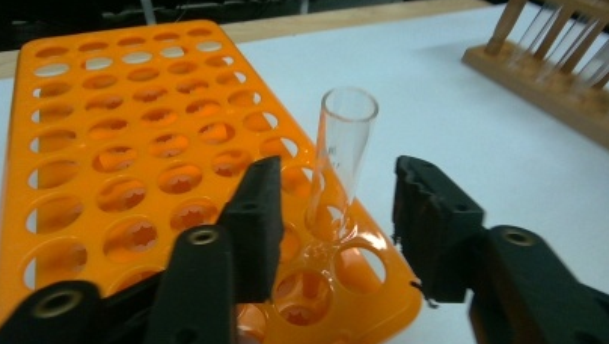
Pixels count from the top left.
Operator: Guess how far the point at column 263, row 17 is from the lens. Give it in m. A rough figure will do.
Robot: 1.89
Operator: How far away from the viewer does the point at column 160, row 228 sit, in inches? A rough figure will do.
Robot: 5
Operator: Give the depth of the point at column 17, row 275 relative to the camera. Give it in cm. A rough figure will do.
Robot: 10
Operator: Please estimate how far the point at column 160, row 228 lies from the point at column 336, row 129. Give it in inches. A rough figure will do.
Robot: 3
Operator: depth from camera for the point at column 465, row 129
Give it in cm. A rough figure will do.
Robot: 26
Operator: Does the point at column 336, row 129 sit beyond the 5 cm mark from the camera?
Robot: Yes.
